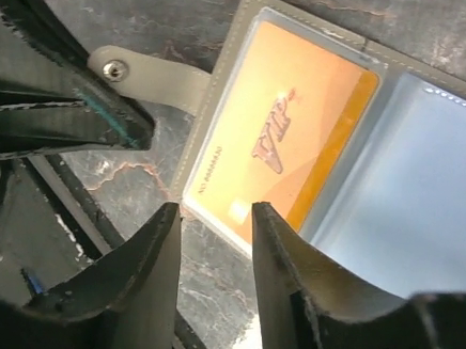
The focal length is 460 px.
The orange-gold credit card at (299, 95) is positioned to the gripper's right.
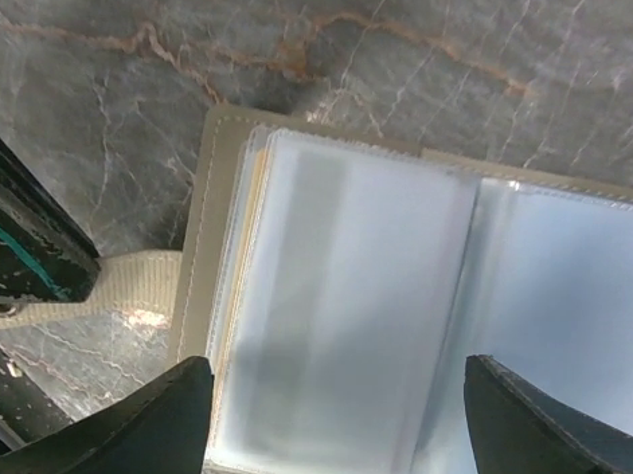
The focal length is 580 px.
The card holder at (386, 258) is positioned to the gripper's right.
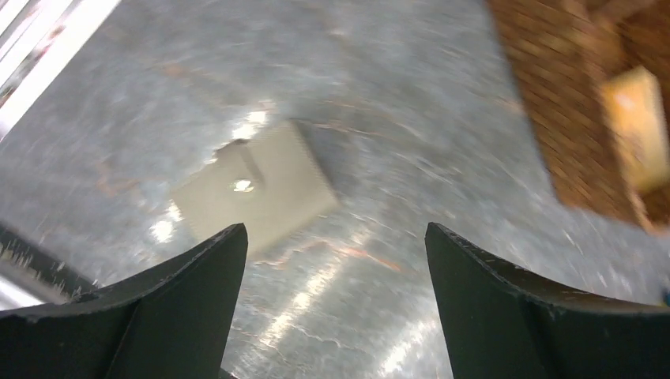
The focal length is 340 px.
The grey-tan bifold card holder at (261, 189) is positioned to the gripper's left.
